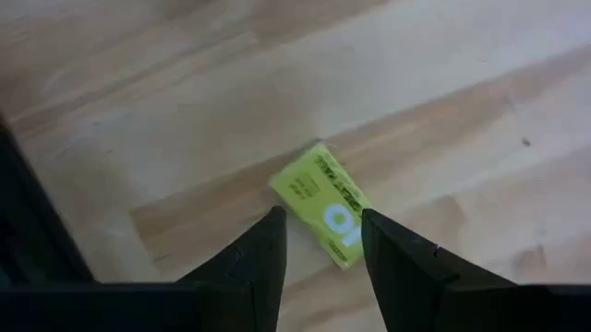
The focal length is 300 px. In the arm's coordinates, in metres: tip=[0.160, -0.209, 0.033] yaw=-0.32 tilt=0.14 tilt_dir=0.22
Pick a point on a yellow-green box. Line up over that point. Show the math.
Yellow-green box: pixel (320, 203)
Going straight down, the gripper lands at: (312, 192)
Gap right in the image: about 0.004 m
Gap up in the image: about -0.006 m
Image right, in the arm's axes = (cos(yaw), sin(yaw)) = (cos(-0.32), sin(-0.32)) = (0.949, -0.315)
Image up, in the arm's axes = (-sin(yaw), cos(yaw)) = (0.315, 0.949)
Move = gap right * image right + gap up * image up = 0.004 * (0.949, -0.315) + (-0.006) * (0.315, 0.949) = (0.002, -0.007) m
Goal = tip + move = (0.160, -0.209) + (0.002, -0.007) = (0.162, -0.216) m
Length of the move = sqrt(0.002^2 + (-0.007)^2) = 0.007 m
Lined up already (within 0.02 m)? 0.007 < 0.02, so yes
